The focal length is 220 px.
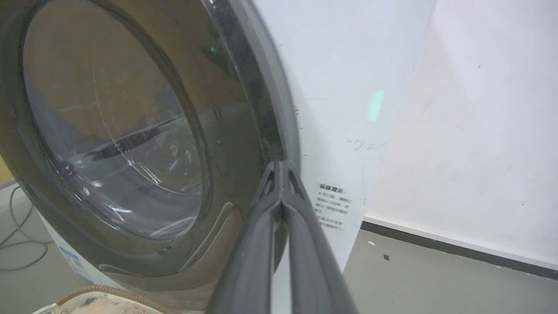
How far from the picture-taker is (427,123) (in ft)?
1.93

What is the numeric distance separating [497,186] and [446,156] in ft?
0.63

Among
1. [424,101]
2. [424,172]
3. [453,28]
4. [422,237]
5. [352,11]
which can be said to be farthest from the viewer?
[422,237]

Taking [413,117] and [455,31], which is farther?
[413,117]

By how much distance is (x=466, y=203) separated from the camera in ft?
2.16

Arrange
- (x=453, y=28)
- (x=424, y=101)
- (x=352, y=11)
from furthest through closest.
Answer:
(x=424, y=101) > (x=453, y=28) > (x=352, y=11)

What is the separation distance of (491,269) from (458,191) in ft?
1.19

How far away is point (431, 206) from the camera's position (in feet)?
2.27

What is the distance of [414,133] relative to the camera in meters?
0.61

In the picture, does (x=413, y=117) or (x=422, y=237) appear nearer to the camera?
(x=413, y=117)

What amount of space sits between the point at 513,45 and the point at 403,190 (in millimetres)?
462

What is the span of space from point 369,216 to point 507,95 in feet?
1.70

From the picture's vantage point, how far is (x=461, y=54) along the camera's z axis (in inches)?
19.73

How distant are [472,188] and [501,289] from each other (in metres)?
0.37

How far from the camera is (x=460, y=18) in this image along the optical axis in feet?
1.55

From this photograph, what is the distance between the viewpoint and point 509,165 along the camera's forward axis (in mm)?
581

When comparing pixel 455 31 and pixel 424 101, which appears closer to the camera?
pixel 455 31

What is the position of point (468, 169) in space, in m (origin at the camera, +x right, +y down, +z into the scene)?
(0.565, 0.038, 0.614)

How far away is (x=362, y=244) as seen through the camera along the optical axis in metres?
0.77

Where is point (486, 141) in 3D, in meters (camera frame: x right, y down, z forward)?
(0.579, -0.040, 0.571)

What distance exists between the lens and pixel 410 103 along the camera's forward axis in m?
0.58

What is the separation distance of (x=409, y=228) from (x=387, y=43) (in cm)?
80.0

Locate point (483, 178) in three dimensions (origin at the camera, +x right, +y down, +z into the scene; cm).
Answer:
(61.5, 6.6, 61.5)
